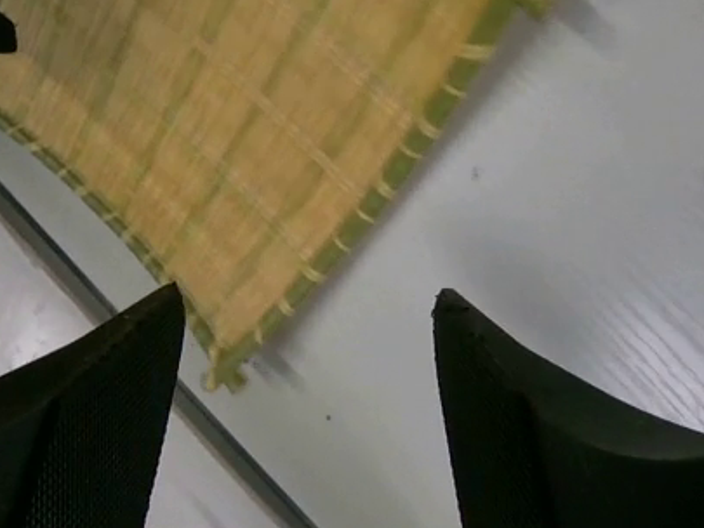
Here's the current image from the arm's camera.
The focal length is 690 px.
- Tell me the distance between the camera and the spot at column 99, row 290. Answer in m. Round it. Digits only.
= 0.36
- how much behind the spot at column 32, row 435 is the spot at column 162, row 138
Answer in m. Round it. Digits only.
= 0.21
- camera to the spot at column 590, row 72 distance pls
Answer in m. Round it. Digits only.
= 0.20
- Tell me how far into the scene the spot at column 543, row 238 sits, measured from the camera. Answer in m. Round it. Digits only.
= 0.23
- Let me know the depth of the spot at column 463, row 195. Answer in m. Round it. Digits only.
= 0.24
- Please compute the straight-line distance between the spot at column 162, row 138 and the spot at column 590, row 72. Answer in m. Round it. Digits only.
= 0.18
- Please estimate how far the spot at column 32, row 435 lies from the spot at column 159, row 365. Answer in m. Round it. Digits only.
= 0.05
- The spot at column 159, row 365 — depth? Answer in m. Round it. Digits only.
= 0.13
